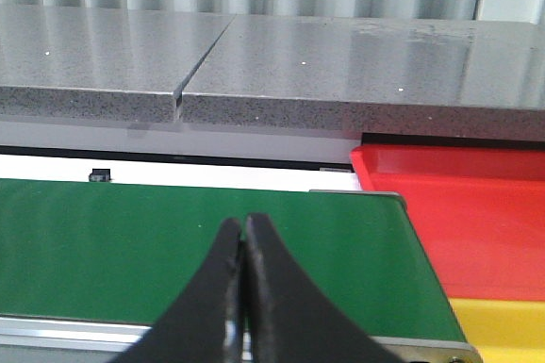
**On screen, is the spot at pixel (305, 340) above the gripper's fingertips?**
No

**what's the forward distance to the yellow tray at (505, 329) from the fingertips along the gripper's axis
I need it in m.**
Approx. 0.16 m

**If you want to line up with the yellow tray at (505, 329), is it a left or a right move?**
Right

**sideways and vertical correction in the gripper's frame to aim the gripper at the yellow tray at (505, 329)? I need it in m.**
Right by 0.18 m and down by 0.18 m

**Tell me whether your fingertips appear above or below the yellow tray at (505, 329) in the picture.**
Above

